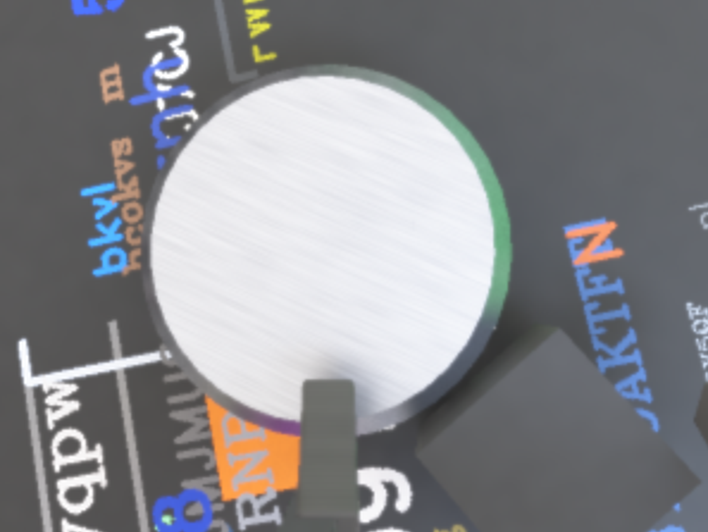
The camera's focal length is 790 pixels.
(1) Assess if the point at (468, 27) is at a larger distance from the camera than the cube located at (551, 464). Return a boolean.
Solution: true
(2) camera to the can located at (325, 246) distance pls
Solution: About 17.6 cm.
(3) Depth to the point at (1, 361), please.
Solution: Close to 21.8 cm.
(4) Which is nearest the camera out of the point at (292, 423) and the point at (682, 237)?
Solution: Closer: the point at (292, 423)
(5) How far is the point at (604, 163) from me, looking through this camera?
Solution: Estimated at 20.6 cm.
